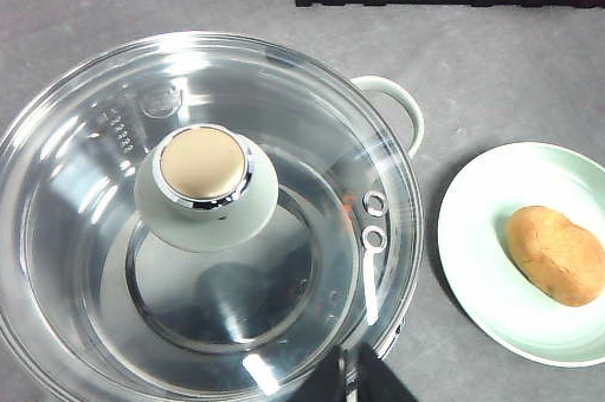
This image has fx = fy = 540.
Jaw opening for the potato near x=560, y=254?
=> ~60mm
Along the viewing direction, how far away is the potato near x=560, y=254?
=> ~447mm
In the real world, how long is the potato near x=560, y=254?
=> ~94mm
